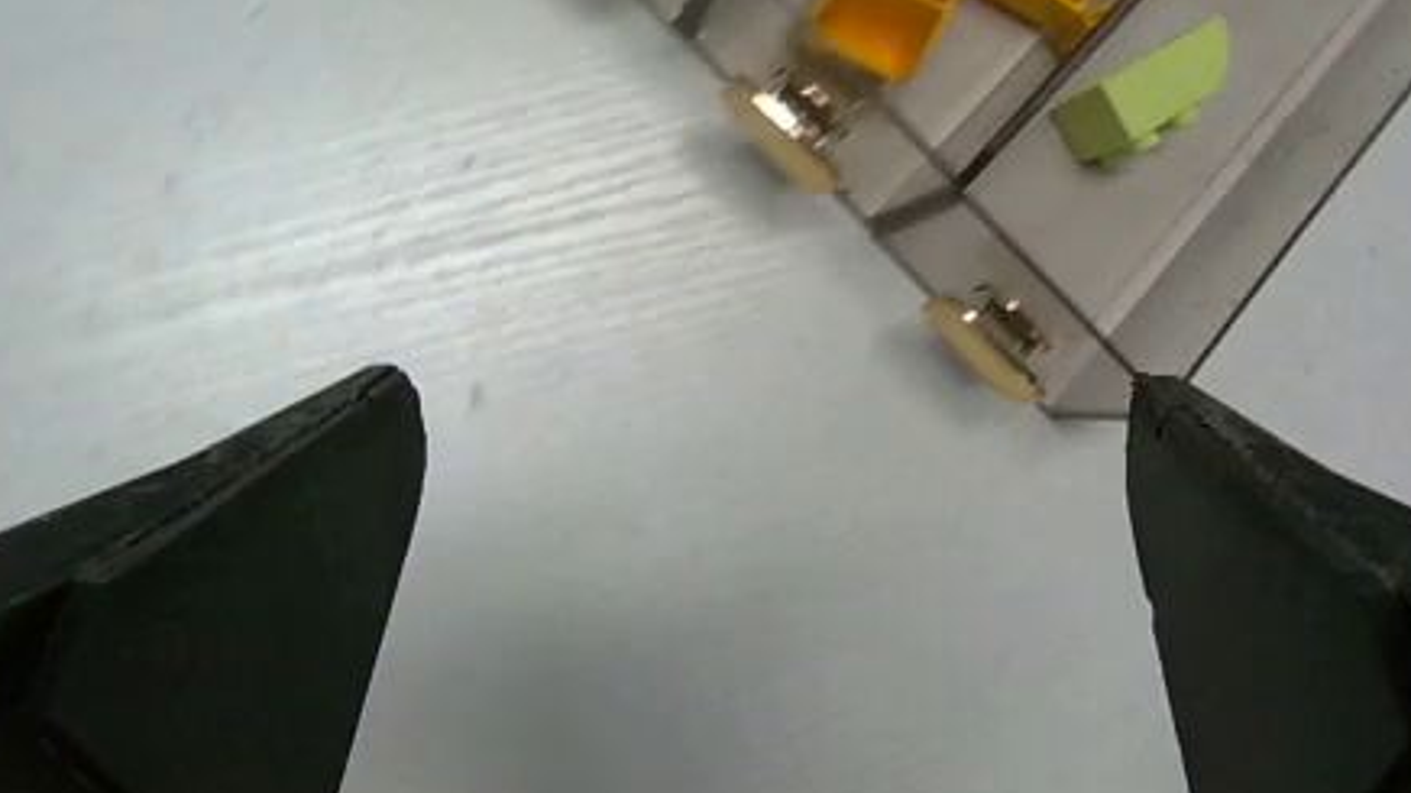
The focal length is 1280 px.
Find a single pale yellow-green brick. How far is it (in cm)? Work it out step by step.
Location: (1147, 92)
Edge pixels: (1066, 148), (1229, 55)
Span in pixels = sqrt((1229 - 1066)**2 + (148 - 55)**2) = 188 px
True span ~ 5.4 cm
Distance = focal length * true span / span in pixels = 1280 * 5.4 / 188 = 36.8 cm
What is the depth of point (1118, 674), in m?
0.38
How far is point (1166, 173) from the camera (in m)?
0.40
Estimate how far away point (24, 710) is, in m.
0.08
